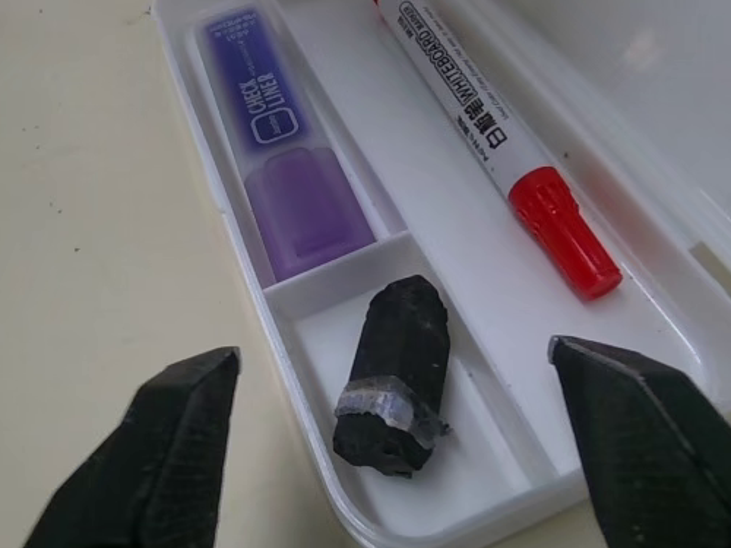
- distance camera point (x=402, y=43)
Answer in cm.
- about 18.1 cm
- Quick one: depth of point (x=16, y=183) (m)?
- about 0.180 m
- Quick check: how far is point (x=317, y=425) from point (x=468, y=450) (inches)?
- about 1.3 in
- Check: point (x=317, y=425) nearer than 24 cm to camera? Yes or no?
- yes
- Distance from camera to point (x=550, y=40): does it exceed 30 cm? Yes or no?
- no
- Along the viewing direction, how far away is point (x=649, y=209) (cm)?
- about 13.7 cm
